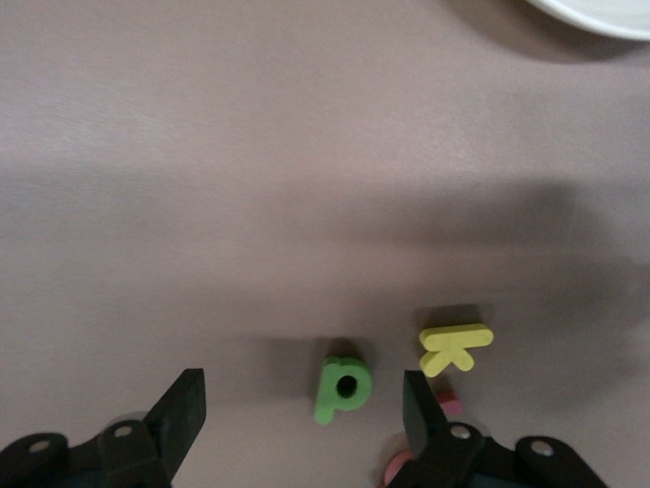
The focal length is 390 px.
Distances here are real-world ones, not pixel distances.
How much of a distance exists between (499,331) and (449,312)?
0.03m

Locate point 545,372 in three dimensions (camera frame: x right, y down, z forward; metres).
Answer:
(0.112, 0.064, 0.201)

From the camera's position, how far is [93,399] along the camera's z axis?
185 mm

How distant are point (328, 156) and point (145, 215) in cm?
8.4

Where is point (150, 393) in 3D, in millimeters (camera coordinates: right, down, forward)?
(-85, 69, 186)

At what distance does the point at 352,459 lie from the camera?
202mm

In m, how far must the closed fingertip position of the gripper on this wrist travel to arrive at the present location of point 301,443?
0.05

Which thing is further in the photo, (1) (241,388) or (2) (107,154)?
(1) (241,388)

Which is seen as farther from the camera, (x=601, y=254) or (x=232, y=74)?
(x=601, y=254)

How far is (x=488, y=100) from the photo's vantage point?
17.4 cm

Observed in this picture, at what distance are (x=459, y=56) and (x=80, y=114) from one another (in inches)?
6.39

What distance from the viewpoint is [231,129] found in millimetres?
168

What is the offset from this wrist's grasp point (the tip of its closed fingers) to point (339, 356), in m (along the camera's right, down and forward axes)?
(0.016, -0.010, 0.026)

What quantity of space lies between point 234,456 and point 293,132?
0.16m

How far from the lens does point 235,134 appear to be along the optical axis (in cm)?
16.8

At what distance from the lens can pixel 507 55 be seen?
171 mm

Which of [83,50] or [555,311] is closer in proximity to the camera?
[83,50]

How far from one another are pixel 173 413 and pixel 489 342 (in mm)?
140

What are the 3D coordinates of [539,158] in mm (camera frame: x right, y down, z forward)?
(98, -42, 180)

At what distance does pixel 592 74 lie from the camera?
175mm

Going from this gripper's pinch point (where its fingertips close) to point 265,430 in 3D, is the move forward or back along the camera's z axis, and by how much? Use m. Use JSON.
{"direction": "forward", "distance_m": 0.030}

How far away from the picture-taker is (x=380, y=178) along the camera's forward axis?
0.18m

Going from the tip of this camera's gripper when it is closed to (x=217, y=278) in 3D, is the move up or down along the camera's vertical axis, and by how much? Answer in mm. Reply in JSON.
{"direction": "up", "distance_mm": 49}

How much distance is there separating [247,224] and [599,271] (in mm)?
173

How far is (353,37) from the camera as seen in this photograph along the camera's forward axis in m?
0.17
